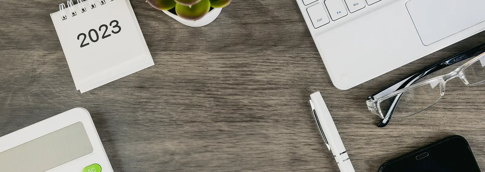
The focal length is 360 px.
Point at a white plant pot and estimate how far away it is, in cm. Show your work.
Location: (199, 21)
Edges: (163, 12), (218, 15)
Span in the image = √((218 - 163)² + (15 - 12)²) = 55 px
Actual span ≈ 4.4 cm
Depth = focal length × actual span / span in the image = 360 × 4.4 / 55 = 28.8 cm
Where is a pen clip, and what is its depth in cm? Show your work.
Location: (319, 125)
Edges: (310, 100), (329, 150)
Span in the image = √((329 - 310)² + (150 - 100)²) = 53 px
Actual span ≈ 4.5 cm
Depth = focal length × actual span / span in the image = 360 × 4.5 / 53 = 30.6 cm
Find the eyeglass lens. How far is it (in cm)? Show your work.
Location: (413, 100)
Edges: (382, 112), (439, 91)
Span in the image = √((439 - 382)² + (112 - 91)²) = 61 px
Actual span ≈ 5.1 cm
Depth = focal length × actual span / span in the image = 360 × 5.1 / 61 = 30.1 cm
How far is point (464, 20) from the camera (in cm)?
29.5
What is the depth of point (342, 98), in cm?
30.2
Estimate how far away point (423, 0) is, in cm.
29.6
